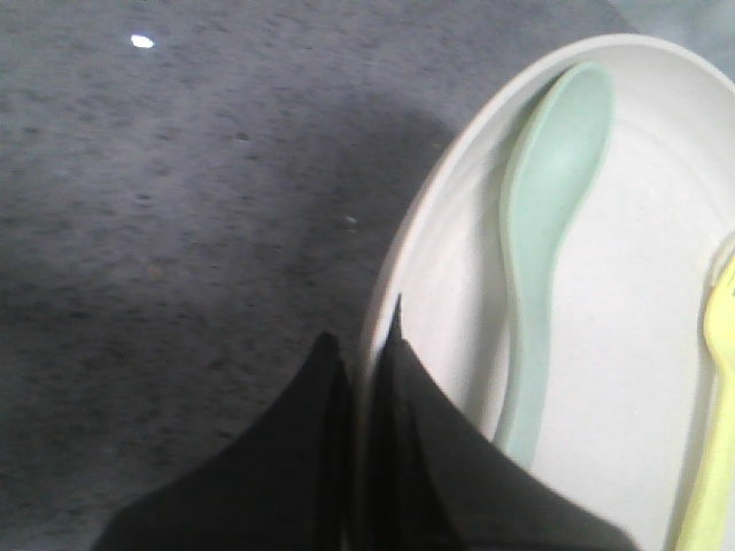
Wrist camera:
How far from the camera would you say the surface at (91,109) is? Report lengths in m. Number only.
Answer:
0.188
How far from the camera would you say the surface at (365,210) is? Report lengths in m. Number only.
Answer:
0.260
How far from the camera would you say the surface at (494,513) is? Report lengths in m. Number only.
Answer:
0.063
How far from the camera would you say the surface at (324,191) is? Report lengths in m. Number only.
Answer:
0.247
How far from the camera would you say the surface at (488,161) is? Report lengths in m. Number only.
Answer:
0.166
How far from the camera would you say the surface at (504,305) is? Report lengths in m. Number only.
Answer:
0.172
